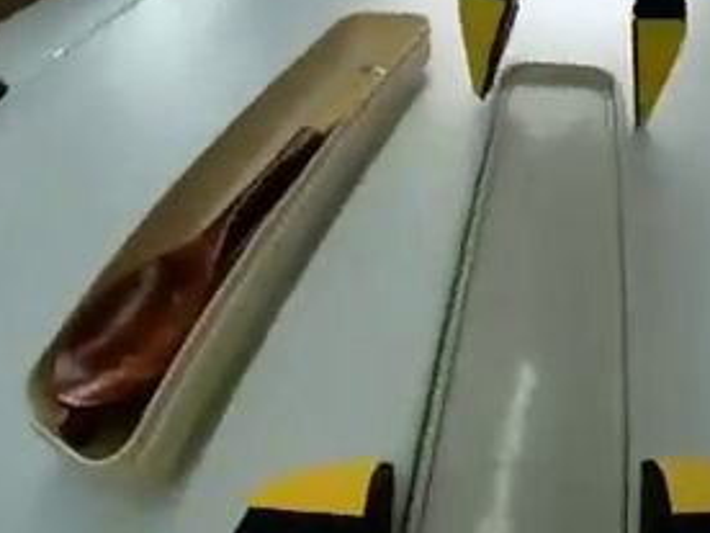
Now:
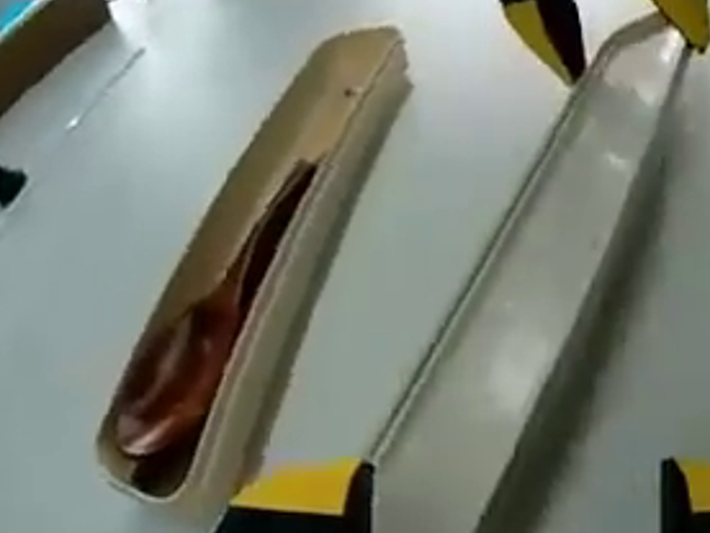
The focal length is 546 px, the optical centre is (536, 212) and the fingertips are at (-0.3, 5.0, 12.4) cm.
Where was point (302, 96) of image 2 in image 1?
[317, 63]
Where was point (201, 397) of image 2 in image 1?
[158, 355]
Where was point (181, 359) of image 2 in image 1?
[141, 309]
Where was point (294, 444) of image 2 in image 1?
[253, 425]
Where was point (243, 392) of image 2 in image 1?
[206, 358]
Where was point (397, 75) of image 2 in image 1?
[418, 66]
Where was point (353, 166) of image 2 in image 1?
[362, 145]
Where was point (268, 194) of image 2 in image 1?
[266, 155]
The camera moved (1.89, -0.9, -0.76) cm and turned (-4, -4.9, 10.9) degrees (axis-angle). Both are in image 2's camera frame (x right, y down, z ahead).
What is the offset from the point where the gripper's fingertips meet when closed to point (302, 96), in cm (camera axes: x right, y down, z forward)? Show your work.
Match in image 1: (317, 63)
Lens distortion: significant, but it mostly cancels in the depth
With the camera's turn undone = (317, 63) rotated by (4, 4.9, -10.9) degrees = (339, 67)
Parallax in x = 339 - 302 = 37 px
Pixels from centre = 339 - 536 = -197 px
Depth = (focal length * move right - pixels from centre * move ahead) / parallax = (546 * 1.89 - (-197) * (-0.76)) / 37 = (1031.94 - 149.72) / 37 = 882.22 / 37 = 23.8 cm
Right of the camera ~ -11.1 cm
Down from the camera ~ -5.5 cm
From the fingertips = (right, down, depth) - fingertips = (-11.1, -5.5, 23.8) - (-0.3, 5.0, 12.4) = (-10.8, -10.5, 11.4) cm
Between the fingers? no
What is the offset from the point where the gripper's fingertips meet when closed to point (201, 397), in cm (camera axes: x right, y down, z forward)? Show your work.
Match in image 1: (158, 355)
Lens distortion: significant, but it mostly cancels in the depth
With the camera's turn undone = (158, 355) rotated by (4, 4.9, -10.9) degrees = (257, 369)
Parallax in x = 257 - 201 = 56 px
Pixels from centre = 257 - 536 = -279 px
Depth = (focal length * move right - pixels from centre * move ahead) / parallax = (546 * 1.89 - (-279) * (-0.76)) / 56 = (1031.94 - 212.04) / 56 = 819.9 / 56 = 14.6 cm
Right of the camera ~ -10.9 cm
Down from the camera ~ 6.0 cm
From the fingertips = (right, down, depth) - fingertips = (-10.9, 6.0, 14.6) - (-0.3, 5.0, 12.4) = (-10.6, 1.0, 2.2) cm
Between the fingers? no
